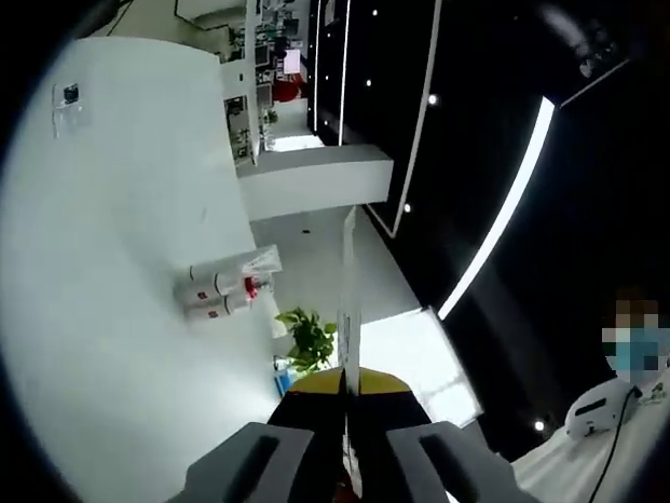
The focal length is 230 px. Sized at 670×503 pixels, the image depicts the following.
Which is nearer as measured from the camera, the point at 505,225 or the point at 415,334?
the point at 505,225

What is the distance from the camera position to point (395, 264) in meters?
3.312

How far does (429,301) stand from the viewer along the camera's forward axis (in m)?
2.919

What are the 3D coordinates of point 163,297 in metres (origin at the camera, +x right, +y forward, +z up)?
(-0.242, 0.249, -0.060)

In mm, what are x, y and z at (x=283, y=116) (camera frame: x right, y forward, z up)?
(-1422, 5232, 3634)

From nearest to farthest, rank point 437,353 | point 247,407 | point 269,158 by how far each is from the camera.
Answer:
point 247,407 < point 437,353 < point 269,158

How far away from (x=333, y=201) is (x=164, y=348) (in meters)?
2.967

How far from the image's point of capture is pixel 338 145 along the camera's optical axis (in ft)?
15.693

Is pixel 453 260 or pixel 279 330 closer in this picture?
pixel 279 330

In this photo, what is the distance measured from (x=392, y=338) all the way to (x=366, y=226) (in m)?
1.926

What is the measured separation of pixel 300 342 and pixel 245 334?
0.519m

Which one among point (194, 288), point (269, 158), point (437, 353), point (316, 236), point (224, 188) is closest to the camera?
point (194, 288)

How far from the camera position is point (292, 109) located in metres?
5.197

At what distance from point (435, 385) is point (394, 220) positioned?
8.003ft

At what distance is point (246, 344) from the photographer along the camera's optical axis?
0.623 m

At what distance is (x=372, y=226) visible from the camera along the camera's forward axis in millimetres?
3813

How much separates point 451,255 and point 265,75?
14.322ft

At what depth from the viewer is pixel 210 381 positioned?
312 mm

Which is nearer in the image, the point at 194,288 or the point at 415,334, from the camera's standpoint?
the point at 194,288

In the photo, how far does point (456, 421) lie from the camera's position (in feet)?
5.893

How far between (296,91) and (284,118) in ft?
6.973

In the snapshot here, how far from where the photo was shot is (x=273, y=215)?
9.691 feet

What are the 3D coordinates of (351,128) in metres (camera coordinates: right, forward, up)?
(0.299, 4.146, 2.488)
